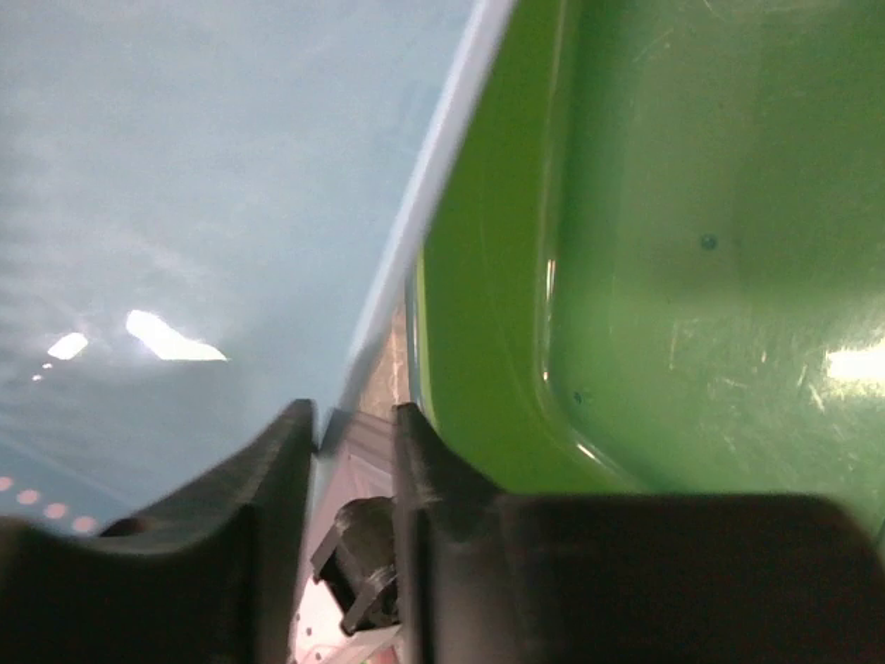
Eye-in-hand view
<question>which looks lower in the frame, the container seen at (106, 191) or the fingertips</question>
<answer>the fingertips</answer>
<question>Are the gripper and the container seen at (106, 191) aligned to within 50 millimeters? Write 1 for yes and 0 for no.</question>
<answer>0</answer>
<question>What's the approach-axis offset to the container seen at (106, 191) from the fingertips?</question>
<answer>86 millimeters</answer>
